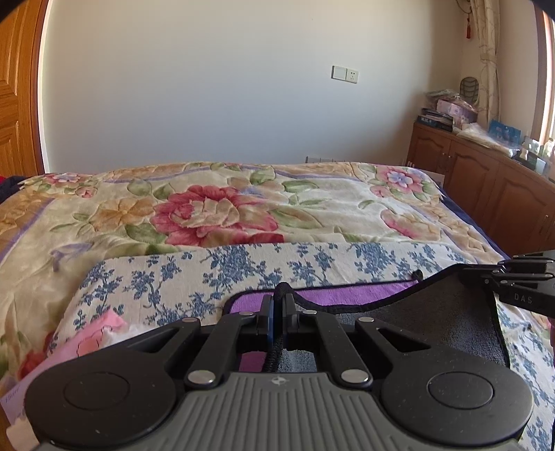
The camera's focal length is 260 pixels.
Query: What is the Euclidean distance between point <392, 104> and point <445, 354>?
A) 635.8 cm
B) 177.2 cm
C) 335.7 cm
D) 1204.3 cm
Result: B
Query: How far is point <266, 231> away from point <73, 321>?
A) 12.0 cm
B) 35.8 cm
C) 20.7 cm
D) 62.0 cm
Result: B
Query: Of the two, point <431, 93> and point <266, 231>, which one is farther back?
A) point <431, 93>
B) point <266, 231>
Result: A
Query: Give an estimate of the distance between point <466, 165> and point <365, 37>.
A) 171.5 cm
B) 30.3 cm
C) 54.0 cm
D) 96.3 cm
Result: D
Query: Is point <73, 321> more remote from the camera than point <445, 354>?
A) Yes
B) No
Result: A
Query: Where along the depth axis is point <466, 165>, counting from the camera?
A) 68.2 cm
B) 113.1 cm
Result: B
